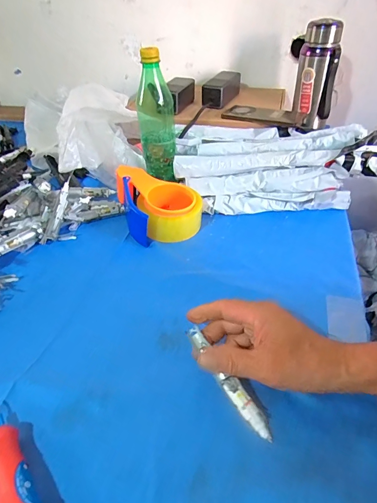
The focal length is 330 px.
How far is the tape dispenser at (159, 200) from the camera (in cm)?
55.5
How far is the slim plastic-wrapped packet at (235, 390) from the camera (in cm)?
32.6
